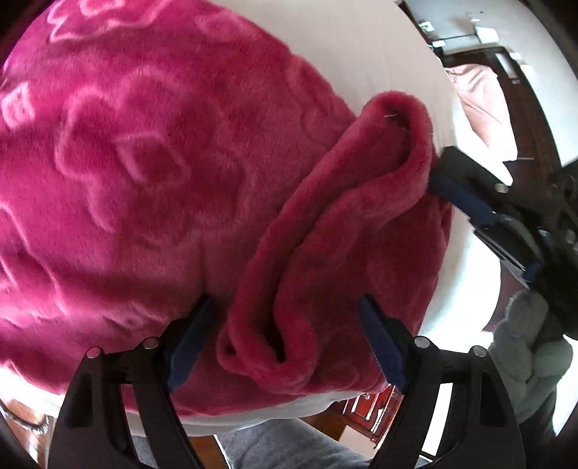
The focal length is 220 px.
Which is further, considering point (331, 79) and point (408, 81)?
point (408, 81)

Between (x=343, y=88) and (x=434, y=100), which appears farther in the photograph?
(x=434, y=100)

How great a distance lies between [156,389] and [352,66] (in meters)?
0.243

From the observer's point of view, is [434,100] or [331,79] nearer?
[331,79]

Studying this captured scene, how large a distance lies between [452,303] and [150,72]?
0.570 meters

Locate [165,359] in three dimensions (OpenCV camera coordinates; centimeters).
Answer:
(-4.4, 4.4, 6.4)

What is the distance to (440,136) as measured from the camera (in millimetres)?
275

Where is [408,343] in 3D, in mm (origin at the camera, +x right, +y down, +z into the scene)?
(48, 41, 72)

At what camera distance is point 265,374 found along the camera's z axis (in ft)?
0.272

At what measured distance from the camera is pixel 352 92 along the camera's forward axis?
0.494ft

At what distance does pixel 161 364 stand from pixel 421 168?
142 mm

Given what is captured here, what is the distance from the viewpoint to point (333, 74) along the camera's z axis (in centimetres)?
13.7

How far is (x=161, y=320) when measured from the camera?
92 mm

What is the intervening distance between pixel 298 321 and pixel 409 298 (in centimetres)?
8.4

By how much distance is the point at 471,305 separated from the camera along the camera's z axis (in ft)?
1.360

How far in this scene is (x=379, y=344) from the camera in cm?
8.4

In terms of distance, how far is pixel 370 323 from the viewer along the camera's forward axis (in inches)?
3.76
